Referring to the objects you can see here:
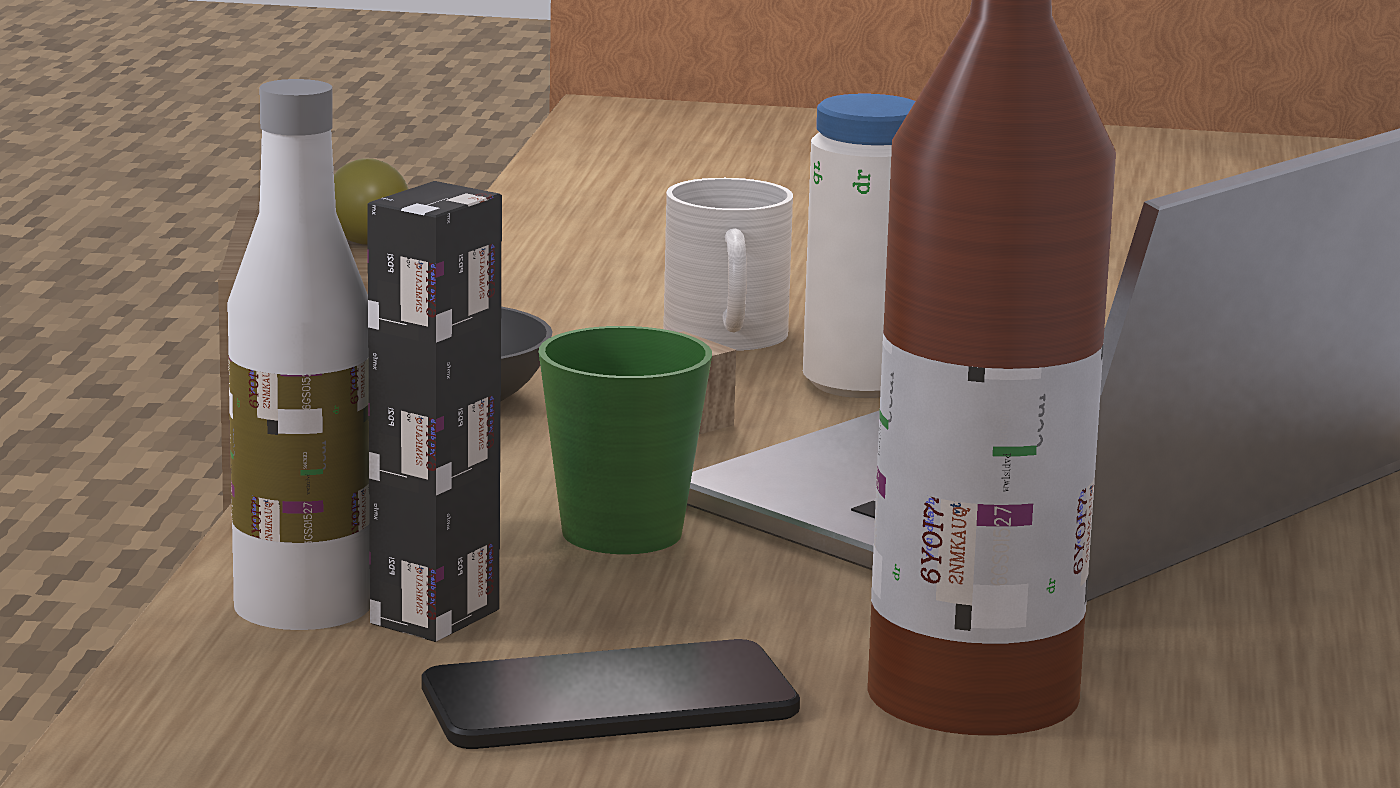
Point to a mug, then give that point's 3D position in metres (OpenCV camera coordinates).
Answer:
(728, 261), at (0.015, -0.071, 1.755)

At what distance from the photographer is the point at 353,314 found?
1.375 metres

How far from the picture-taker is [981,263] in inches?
49.54

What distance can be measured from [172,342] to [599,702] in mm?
2939

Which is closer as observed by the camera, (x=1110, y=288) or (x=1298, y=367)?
(x=1298, y=367)

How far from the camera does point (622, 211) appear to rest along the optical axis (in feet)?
6.805

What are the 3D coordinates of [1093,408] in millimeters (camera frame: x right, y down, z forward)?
(156, 6, 1301)

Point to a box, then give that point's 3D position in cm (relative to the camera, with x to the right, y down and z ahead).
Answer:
(434, 407), at (-11.0, 0.6, 136.3)

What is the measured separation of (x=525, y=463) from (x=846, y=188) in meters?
0.226

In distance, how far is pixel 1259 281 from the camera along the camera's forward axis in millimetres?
1427

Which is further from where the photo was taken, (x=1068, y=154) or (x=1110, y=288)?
(x=1110, y=288)

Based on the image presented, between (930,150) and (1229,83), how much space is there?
3.594 feet

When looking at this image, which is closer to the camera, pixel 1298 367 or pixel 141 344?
pixel 1298 367

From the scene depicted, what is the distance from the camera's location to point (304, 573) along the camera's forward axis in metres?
1.398

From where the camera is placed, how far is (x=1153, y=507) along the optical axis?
1460mm

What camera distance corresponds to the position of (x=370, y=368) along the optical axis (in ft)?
4.517

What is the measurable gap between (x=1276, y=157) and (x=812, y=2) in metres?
0.347

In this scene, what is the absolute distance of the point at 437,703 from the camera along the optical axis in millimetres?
1317

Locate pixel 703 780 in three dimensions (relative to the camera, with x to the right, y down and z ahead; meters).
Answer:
(0.001, 0.150, 1.272)
